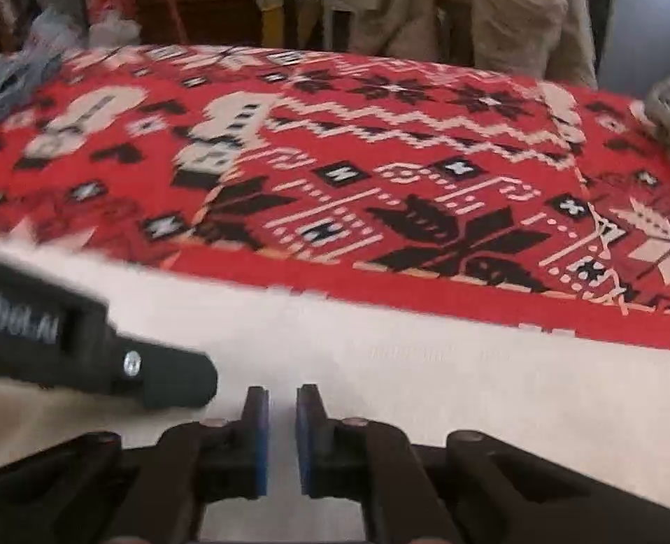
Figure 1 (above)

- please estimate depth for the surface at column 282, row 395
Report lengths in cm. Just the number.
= 17.2
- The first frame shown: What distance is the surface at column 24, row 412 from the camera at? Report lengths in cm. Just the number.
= 16.1
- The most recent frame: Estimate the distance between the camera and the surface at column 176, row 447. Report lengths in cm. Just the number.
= 8.2
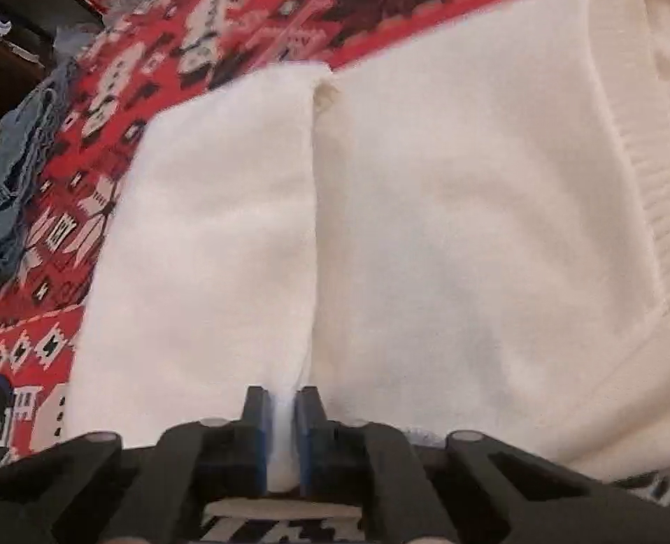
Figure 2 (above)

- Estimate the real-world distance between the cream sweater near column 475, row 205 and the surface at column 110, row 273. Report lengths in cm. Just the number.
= 14.0
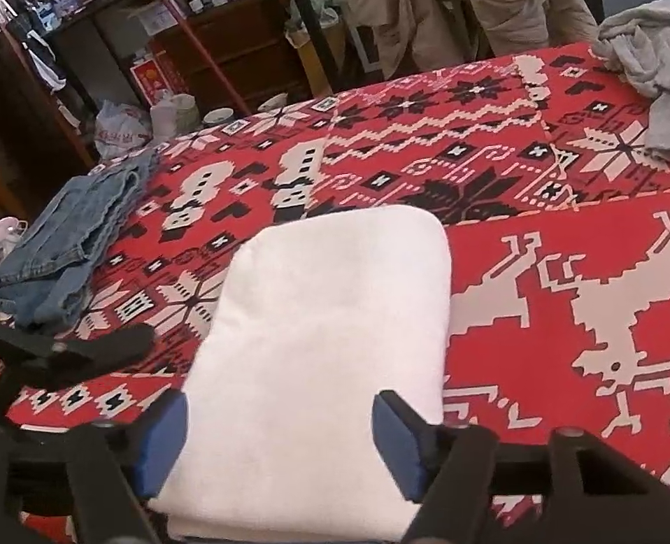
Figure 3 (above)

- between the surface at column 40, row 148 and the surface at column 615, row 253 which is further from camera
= surface at column 40, row 148
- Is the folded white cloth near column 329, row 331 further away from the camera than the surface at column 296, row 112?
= No
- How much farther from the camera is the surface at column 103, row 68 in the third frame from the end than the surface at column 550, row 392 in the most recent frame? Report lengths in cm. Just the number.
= 20.1
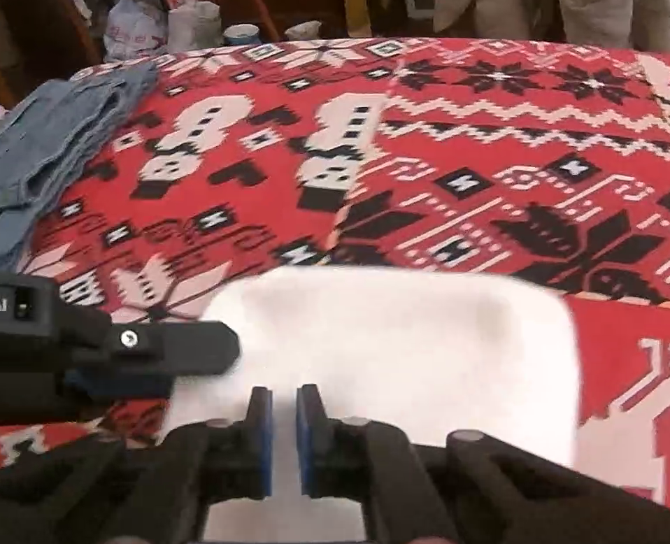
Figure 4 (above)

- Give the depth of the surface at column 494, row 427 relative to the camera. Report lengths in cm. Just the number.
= 15.0
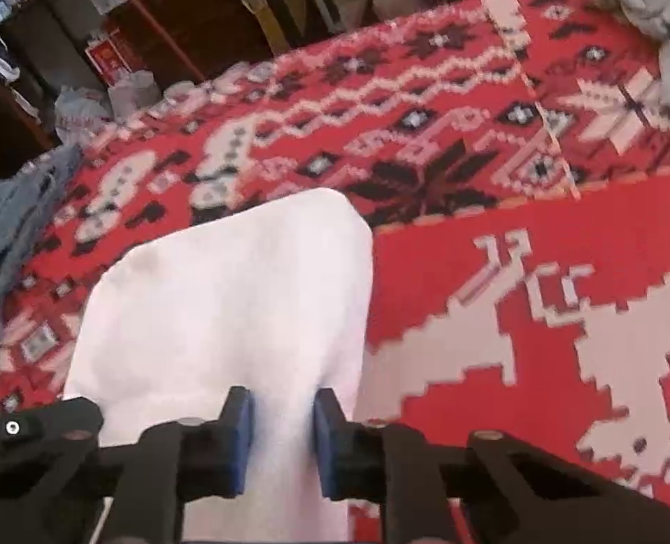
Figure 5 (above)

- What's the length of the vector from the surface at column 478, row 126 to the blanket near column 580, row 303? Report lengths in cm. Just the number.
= 15.4
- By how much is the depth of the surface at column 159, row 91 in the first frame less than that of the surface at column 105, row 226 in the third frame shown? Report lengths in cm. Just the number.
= 12.8
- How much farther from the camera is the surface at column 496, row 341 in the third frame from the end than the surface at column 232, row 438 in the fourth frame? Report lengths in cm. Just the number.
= 19.8
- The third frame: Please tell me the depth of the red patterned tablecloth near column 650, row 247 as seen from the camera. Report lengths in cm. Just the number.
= 29.5
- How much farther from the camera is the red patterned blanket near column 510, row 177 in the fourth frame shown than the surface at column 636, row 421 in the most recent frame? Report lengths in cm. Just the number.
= 13.7
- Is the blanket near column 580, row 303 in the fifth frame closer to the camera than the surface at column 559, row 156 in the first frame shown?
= Yes
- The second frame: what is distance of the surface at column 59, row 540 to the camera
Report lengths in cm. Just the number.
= 5.4
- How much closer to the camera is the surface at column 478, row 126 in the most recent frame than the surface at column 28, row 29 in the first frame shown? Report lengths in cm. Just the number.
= 137.8
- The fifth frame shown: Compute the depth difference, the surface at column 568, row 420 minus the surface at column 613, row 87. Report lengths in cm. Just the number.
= -11.4
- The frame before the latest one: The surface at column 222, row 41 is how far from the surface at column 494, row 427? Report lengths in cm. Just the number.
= 197.0
